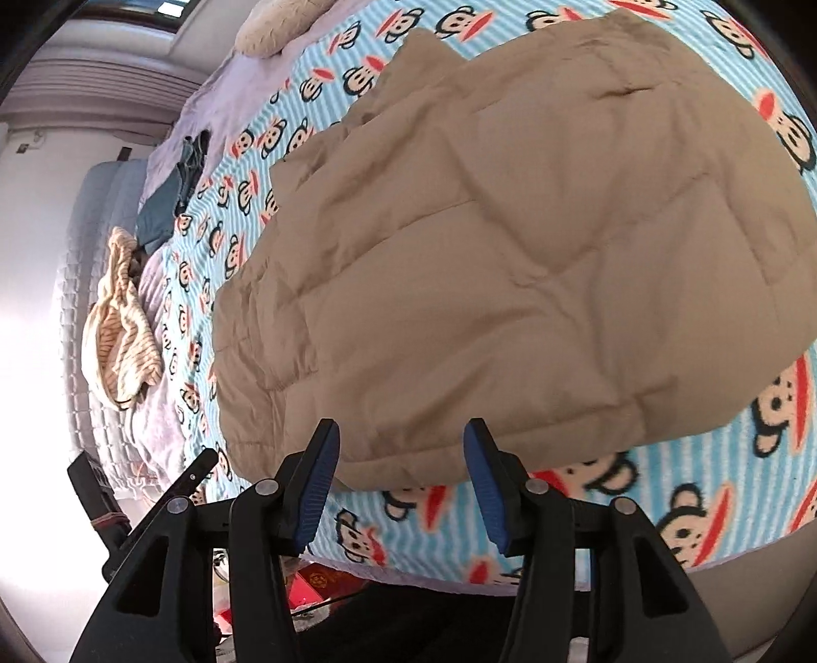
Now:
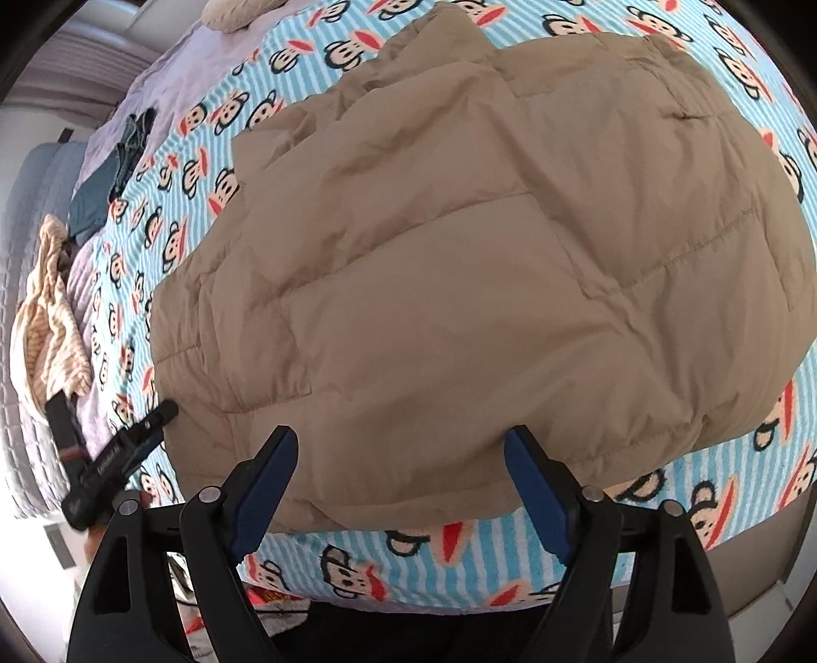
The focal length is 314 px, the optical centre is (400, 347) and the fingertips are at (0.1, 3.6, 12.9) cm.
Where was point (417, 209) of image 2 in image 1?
[384, 226]
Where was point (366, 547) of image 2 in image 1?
[369, 511]
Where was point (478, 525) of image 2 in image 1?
[456, 496]
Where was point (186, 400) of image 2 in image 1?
[237, 381]
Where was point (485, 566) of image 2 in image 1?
[459, 537]
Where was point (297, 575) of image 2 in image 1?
[318, 537]
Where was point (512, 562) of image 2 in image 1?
[481, 536]
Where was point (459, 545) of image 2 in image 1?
[439, 514]
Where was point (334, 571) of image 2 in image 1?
[345, 533]
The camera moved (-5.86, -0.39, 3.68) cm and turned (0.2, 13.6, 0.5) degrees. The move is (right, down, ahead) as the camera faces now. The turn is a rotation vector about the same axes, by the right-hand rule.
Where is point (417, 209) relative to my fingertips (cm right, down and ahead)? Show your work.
Match in image 1: (384, 226)
Lens distortion: small
Without the rotation = (384, 226) rotated by (-0.2, -13.6, -0.5) degrees = (306, 223)
Parallax in x = 306 - 417 = -111 px
Pixels from centre = 306 - 400 = -94 px
Depth = (focal length × move right - pixels from centre × move ahead) / parallax = (314 × (-5.86) - (-94) × 3.68) / (-111) = (-1840.04 - (-345.92)) / (-111) = -1494.12 / (-111) = 13.5 cm
Right of the camera ≈ 0.8 cm
Down from the camera ≈ -6.3 cm
From the fingertips = (right, down, depth) - fingertips = (0.8, -6.3, 13.5) - (0.1, 3.6, 12.9) = (0.7, -9.9, 0.6) cm
Would the fingertips close on that exact spot? no
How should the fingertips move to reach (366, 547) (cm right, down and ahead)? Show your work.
Match in image 1: (369, 511)
Lens distortion: significant, but it mostly cancels in the depth
Without the rotation = (369, 511) rotated by (-0.2, -13.6, -0.5) degrees = (292, 522)
Parallax in x = 292 - 366 = -74 px
Pixels from centre = 292 - 400 = -108 px
Depth = (focal length × move right - pixels from centre × move ahead) / parallax = (314 × (-5.86) - (-108) × 3.68) / (-74) = (-1840.04 - (-397.44)) / (-74) = -1442.6 / (-74) = 19.5 cm
Right of the camera ≈ -2.5 cm
Down from the camera ≈ 14.7 cm
From the fingertips = (right, down, depth) - fingertips = (-2.5, 14.7, 19.5) - (0.1, 3.6, 12.9) = (-2.6, 11.1, 6.6) cm
Would the fingertips close on that exact spot? no
